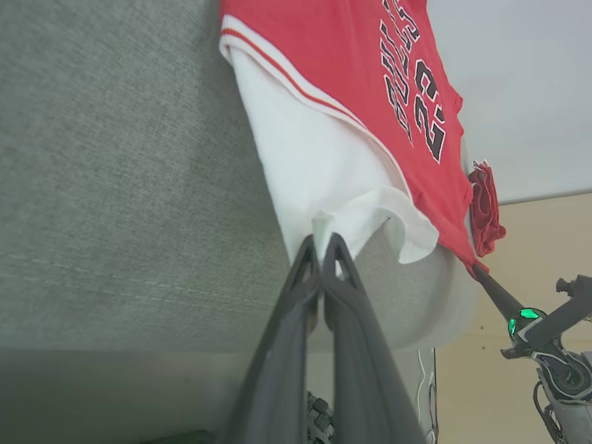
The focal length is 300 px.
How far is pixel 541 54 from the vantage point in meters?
0.625

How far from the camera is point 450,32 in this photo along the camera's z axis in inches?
23.99

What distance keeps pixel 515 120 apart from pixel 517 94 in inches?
4.32

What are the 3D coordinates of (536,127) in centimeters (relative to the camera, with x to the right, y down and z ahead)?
(71.4, -28.4, 82.6)

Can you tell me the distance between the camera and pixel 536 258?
44.23 inches

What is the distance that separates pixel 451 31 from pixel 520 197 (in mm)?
946

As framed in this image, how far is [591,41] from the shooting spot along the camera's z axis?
57.9cm

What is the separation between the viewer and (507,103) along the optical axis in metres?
0.766

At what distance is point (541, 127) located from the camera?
0.824m

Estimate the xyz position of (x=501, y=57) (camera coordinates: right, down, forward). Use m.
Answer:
(0.471, -0.379, 0.646)

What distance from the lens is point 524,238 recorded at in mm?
1190

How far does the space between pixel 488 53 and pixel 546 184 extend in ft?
2.519

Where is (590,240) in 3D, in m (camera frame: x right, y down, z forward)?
(1.120, 0.069, 1.015)

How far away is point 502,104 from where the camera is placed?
0.768 m

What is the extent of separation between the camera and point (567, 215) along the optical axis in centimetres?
114.5
